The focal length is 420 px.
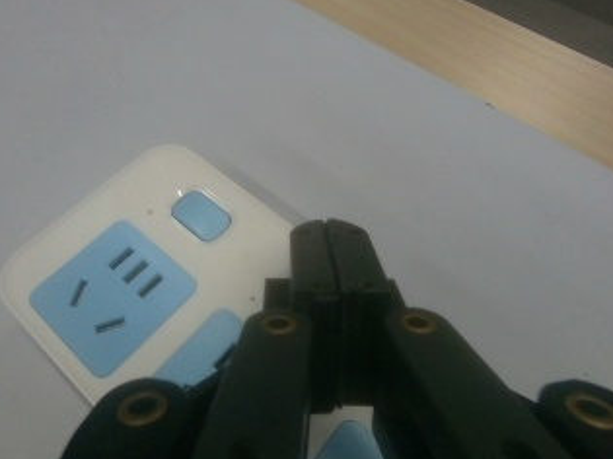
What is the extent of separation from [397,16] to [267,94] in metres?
0.119

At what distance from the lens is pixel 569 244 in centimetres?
16.4

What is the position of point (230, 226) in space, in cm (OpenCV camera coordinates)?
(-2.3, -0.1, 12.6)

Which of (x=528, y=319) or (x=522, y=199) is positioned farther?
(x=522, y=199)

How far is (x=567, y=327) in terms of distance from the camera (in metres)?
0.149

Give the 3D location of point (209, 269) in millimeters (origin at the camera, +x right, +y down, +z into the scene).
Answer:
(-28, 11, 119)

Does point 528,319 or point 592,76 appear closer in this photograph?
point 528,319

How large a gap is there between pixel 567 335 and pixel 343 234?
9.8 cm

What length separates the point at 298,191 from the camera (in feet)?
0.555

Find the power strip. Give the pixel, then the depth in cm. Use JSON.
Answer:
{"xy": [109, 294], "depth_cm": 11.3}

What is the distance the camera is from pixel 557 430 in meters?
0.054

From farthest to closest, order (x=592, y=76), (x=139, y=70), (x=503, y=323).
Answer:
(x=592, y=76)
(x=139, y=70)
(x=503, y=323)

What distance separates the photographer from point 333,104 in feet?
0.632

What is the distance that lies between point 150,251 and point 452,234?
0.110 metres

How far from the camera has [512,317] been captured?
0.149 m

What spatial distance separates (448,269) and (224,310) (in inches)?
3.38

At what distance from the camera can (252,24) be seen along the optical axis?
21.6 cm

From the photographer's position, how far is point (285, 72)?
0.659ft
